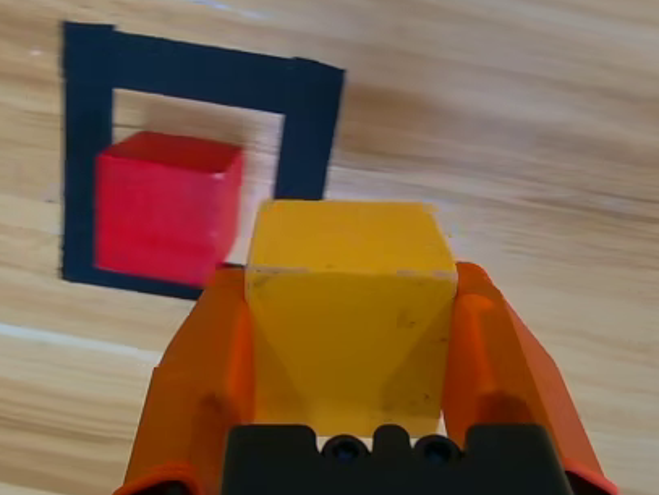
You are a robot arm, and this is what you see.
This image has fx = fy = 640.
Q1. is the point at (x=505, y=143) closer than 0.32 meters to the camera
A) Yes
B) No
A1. A)

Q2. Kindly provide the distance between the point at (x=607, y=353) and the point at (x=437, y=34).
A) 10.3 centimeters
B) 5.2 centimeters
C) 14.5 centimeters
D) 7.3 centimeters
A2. C)

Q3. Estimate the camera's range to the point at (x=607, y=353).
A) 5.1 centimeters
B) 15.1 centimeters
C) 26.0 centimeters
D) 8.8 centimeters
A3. C)

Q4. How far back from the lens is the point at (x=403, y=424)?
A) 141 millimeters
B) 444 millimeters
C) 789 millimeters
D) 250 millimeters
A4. A)

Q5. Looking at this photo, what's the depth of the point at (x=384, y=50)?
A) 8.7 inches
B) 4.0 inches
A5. A)

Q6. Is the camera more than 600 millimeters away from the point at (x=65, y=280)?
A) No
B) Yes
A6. A)

